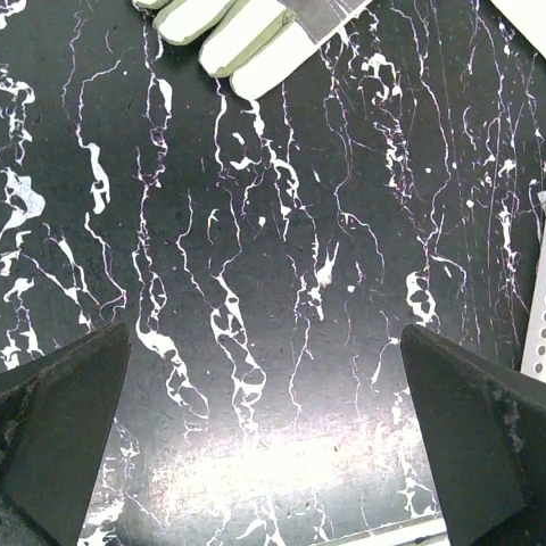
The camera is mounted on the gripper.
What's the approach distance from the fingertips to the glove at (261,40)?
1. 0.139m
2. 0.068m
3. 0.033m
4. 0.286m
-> 4. 0.286m
